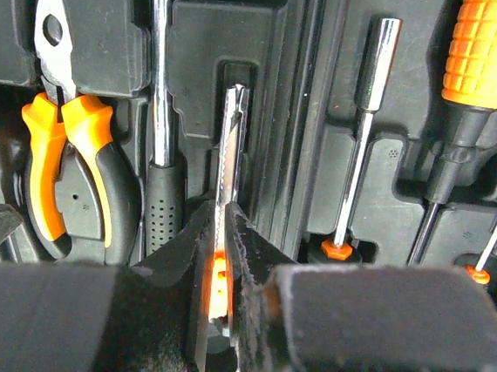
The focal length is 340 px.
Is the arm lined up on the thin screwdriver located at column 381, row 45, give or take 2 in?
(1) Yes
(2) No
(2) No
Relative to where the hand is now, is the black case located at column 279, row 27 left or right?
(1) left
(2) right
(2) right
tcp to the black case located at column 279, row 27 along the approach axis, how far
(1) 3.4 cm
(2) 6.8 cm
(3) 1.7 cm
(1) 3.4 cm
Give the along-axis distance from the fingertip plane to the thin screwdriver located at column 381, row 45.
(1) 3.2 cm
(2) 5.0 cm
(1) 3.2 cm
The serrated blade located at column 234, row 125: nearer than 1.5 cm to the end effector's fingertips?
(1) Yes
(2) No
(2) No
